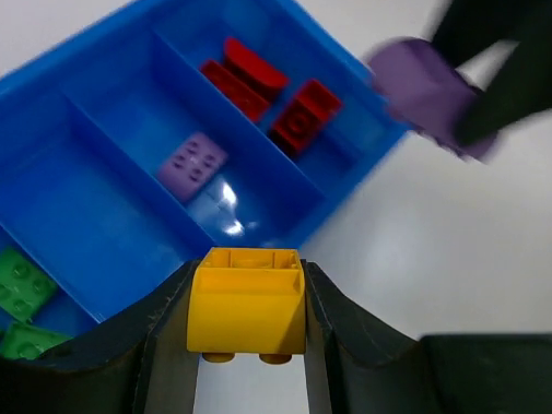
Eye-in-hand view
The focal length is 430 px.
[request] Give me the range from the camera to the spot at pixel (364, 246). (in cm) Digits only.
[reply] 37.2
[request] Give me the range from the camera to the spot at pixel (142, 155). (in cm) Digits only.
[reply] 33.9
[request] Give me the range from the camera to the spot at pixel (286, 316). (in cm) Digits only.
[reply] 11.2
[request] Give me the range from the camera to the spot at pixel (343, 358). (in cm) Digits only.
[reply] 6.7
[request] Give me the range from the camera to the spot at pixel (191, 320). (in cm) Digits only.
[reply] 11.1
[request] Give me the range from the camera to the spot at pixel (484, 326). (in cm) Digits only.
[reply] 37.9
